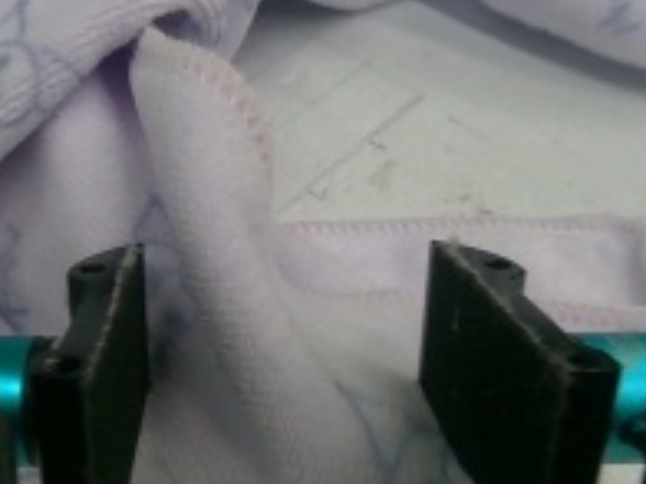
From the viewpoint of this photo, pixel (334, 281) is 15 cm away.
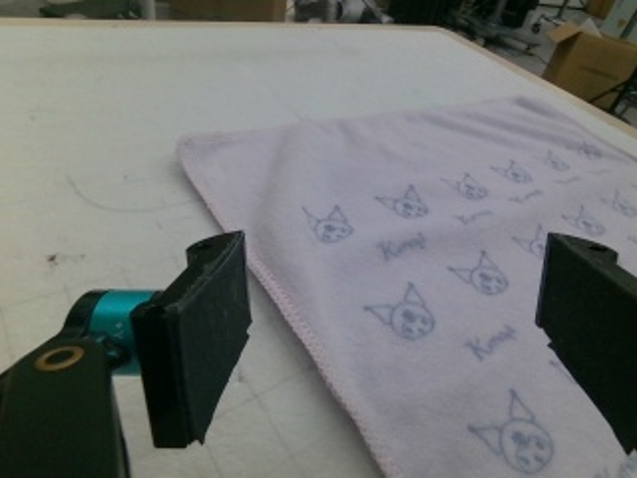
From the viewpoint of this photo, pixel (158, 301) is 7 cm away.
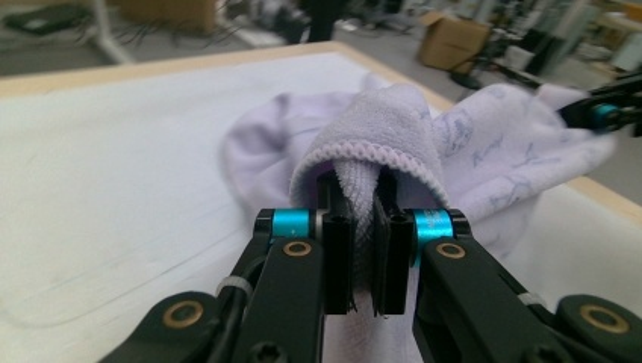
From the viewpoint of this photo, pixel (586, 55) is 403 cm away.
